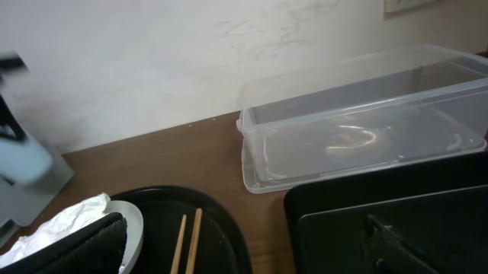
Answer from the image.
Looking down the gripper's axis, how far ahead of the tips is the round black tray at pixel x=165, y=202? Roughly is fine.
0.23 metres
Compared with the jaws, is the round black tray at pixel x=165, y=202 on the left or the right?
left
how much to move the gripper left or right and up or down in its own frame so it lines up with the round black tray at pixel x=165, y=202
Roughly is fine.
left: 0.12 metres, then down: 0.18 metres
